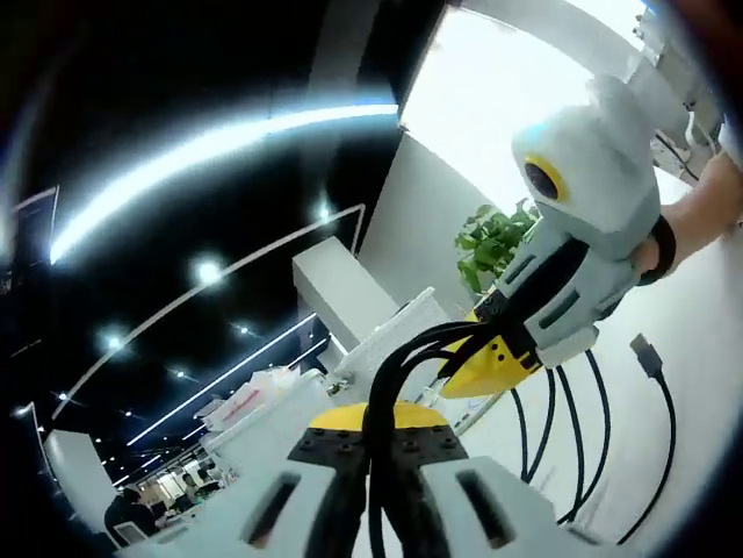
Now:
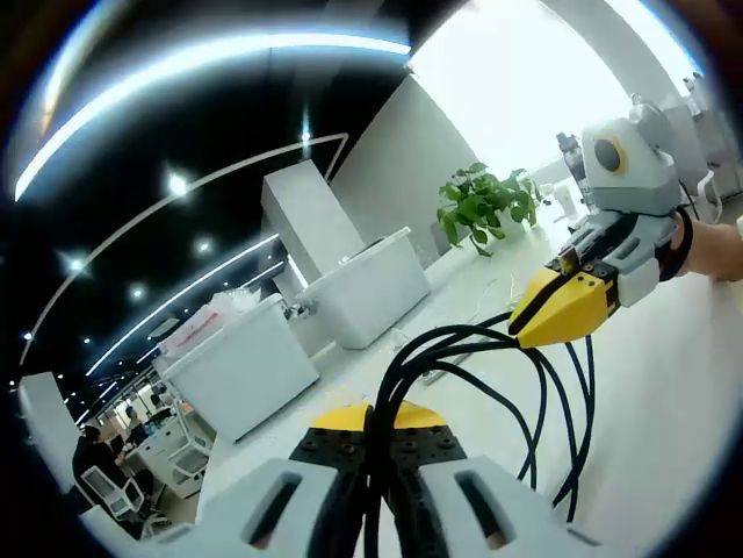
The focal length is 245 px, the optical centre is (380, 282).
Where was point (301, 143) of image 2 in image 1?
[321, 221]
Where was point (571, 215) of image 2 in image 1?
hidden
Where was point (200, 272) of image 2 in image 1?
[243, 355]
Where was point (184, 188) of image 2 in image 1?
[215, 275]
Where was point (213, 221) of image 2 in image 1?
[249, 305]
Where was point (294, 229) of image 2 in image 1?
[328, 304]
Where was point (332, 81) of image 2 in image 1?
[336, 155]
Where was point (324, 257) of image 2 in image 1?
[362, 329]
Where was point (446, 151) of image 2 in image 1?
[458, 201]
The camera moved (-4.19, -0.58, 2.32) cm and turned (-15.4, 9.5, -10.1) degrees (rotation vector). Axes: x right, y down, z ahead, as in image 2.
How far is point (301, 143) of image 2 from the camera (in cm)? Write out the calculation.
In image 1: (321, 221)
Lens distortion: too large to triangulate
Depth: about 264.3 cm
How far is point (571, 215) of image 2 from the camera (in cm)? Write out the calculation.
In image 1: hidden, so can't triangulate
Depth: about 62.4 cm
